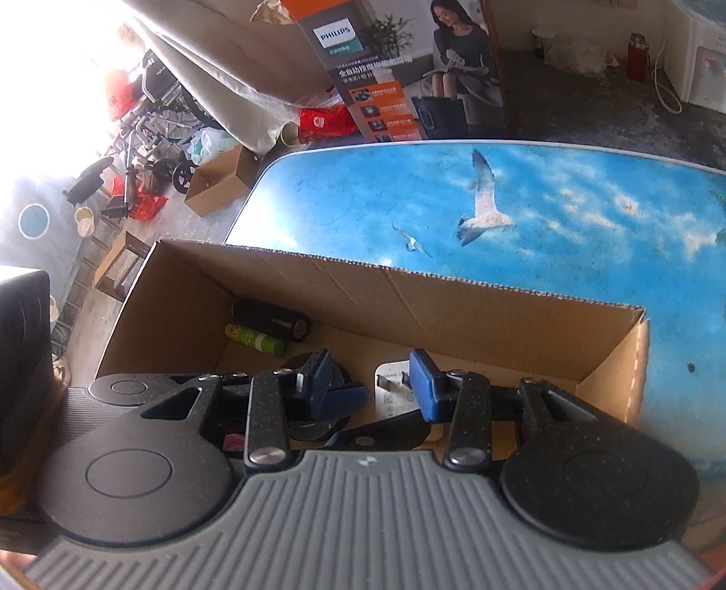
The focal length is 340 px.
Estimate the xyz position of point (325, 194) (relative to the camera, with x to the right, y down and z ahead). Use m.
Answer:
(-0.046, -0.092, 0.360)

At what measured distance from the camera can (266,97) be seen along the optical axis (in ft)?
3.388

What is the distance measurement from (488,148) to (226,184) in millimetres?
1152

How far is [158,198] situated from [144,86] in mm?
667

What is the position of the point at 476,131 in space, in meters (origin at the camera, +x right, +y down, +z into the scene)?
(0.308, -0.419, 0.863)

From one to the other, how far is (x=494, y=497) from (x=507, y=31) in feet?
4.961

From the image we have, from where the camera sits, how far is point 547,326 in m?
0.130

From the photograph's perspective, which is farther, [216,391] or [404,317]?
[404,317]

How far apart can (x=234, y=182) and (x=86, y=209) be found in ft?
4.346

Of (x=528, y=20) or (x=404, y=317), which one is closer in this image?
(x=404, y=317)

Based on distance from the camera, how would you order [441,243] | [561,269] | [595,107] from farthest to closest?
[595,107] → [441,243] → [561,269]

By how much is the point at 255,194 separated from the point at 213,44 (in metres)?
0.839

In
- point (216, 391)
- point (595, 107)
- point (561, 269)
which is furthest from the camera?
point (595, 107)

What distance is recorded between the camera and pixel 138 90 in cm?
124.8

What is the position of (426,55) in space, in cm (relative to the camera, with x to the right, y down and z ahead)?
(14.2, -54.3, 68.4)

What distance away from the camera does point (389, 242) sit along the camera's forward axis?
0.975 feet

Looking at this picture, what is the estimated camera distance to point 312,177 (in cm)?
38.3

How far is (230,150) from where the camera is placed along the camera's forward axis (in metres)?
1.269

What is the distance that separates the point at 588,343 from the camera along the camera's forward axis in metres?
0.128

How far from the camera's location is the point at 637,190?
216mm

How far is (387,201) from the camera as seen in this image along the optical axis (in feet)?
1.051

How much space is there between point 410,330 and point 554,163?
20.9cm

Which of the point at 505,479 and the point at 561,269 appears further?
the point at 561,269
